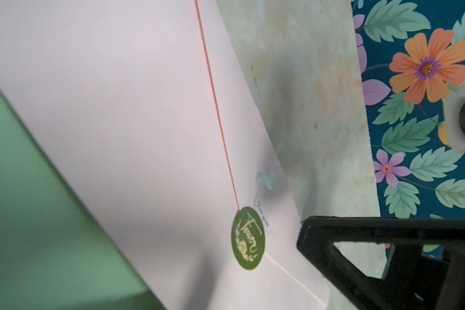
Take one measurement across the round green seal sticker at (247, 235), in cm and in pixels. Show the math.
Real size ≈ 3.3 cm
Edges: (245, 206), (251, 269)
Size in the image = sqrt((251 - 245)^2 + (269 - 206)^2) = 63 px
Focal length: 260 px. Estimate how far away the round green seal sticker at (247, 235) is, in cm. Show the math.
Depth = focal length * real size / size in the image = 260 * 3.3 / 63 = 13.6 cm
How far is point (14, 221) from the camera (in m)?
0.068
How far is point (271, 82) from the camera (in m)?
0.174
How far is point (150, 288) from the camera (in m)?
0.096
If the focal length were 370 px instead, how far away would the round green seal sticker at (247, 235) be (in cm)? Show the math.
Depth = focal length * real size / size in the image = 370 * 3.3 / 63 = 19.4 cm
